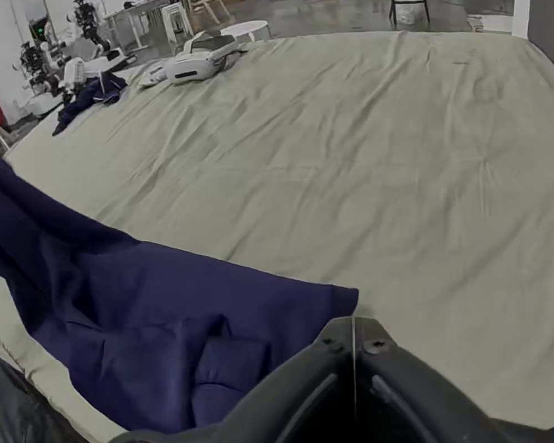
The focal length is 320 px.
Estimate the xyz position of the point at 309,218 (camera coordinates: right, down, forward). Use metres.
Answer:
(0.039, -0.004, 0.383)

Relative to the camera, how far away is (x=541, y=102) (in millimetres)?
415

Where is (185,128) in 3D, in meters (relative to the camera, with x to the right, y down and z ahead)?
(-0.198, -0.186, 0.639)

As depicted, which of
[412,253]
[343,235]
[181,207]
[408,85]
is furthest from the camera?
[408,85]

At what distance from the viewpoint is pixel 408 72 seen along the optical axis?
23.32 inches

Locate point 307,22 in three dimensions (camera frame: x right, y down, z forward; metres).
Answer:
(0.260, -2.347, 3.254)

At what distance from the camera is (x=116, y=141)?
0.702 metres

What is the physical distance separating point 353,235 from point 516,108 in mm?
401

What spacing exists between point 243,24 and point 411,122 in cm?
139.3

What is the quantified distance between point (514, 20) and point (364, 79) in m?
1.023

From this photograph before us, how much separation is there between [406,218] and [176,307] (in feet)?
0.881

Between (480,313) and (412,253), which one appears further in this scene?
(412,253)

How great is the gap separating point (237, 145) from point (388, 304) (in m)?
0.372

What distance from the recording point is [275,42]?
98.2cm

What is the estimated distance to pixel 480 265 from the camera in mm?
271

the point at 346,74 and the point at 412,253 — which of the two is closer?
the point at 412,253

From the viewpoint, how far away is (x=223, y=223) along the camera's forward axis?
1.372 feet

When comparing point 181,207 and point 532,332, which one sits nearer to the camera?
point 532,332

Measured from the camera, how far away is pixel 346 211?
14.71 inches

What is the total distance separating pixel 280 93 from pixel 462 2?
171.92 inches

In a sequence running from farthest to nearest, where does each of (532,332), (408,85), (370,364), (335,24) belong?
(335,24), (408,85), (532,332), (370,364)

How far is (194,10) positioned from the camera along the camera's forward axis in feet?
13.601

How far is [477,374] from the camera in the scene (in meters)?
0.209
